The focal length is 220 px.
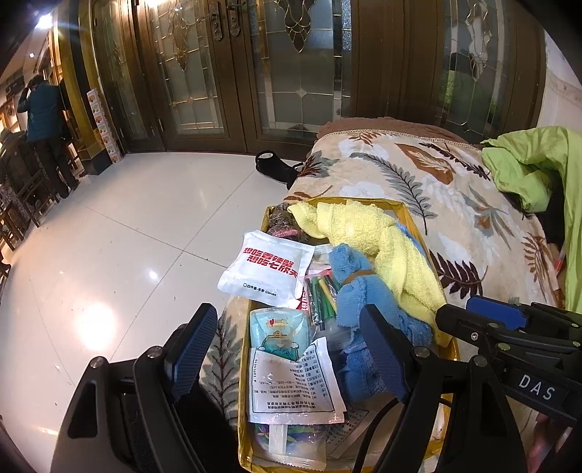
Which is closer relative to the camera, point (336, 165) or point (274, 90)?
point (336, 165)

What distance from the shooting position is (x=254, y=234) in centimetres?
23.1

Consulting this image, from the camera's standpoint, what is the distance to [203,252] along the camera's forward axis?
84.0 cm

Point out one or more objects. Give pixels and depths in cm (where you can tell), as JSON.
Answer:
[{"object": "lime-green garment", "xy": [527, 171]}, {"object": "white red-lettered glove packet", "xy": [267, 267], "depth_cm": 20.6}, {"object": "shallow yellow cardboard tray", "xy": [404, 213], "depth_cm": 26.4}]

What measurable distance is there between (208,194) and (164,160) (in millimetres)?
797

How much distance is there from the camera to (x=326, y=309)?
0.566 ft

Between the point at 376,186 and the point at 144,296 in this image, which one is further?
the point at 144,296

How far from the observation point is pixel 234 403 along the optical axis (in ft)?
0.584

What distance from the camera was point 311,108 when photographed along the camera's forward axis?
1.006m

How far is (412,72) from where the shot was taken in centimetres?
64.4

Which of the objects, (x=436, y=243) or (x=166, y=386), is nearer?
(x=166, y=386)

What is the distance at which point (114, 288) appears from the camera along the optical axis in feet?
2.437

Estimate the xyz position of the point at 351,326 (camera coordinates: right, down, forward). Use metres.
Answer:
(0.047, 0.061, 0.156)

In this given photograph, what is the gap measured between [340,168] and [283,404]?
0.384 metres

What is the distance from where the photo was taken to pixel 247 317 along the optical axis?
0.621 ft

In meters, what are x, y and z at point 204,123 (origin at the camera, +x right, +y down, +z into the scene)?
(-0.585, -0.844, 1.299)

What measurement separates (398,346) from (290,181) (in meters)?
1.031
